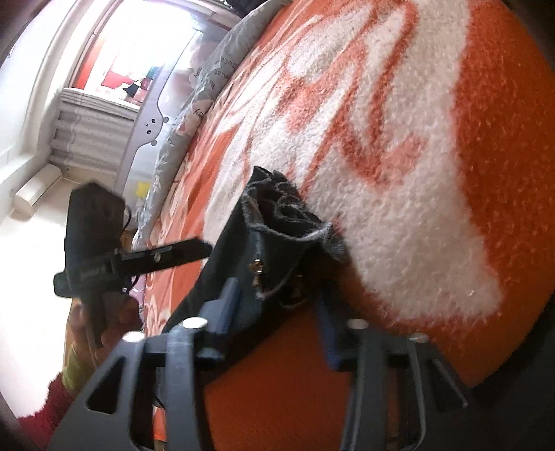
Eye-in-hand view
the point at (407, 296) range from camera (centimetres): 8.8
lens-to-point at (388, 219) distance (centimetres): 10.6
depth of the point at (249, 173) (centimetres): 27.6
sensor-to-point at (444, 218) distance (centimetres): 8.0
